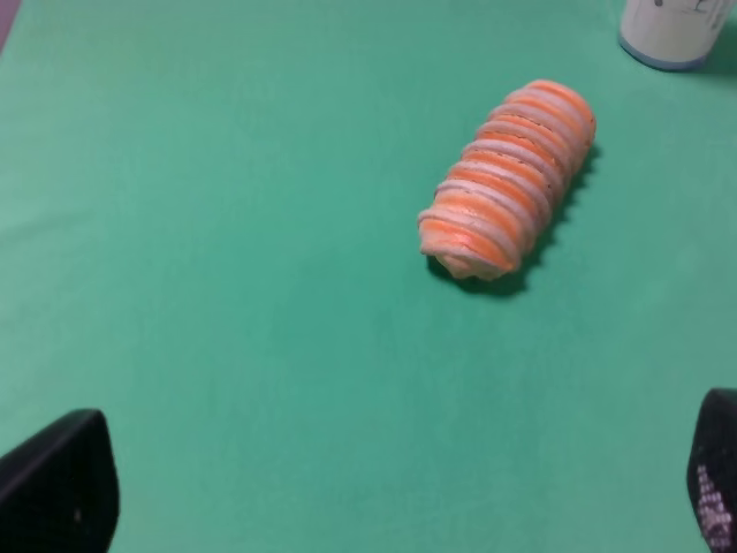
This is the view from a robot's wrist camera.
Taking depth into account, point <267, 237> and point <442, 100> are 16 cm apart.
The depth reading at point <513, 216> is 38 cm.
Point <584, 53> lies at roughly 49 cm from the camera.
